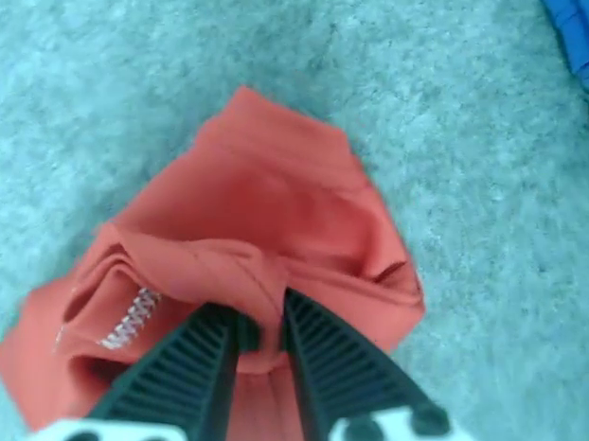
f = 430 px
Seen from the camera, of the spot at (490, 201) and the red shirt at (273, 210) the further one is the spot at (490, 201).
